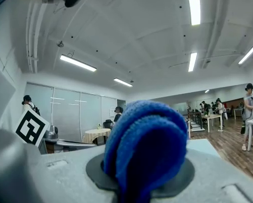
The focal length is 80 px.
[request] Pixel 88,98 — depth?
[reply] roughly 3.32 metres
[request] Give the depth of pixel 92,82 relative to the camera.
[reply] roughly 3.59 metres
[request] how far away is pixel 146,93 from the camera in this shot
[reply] roughly 4.71 metres
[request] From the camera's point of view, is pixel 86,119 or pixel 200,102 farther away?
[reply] pixel 200,102
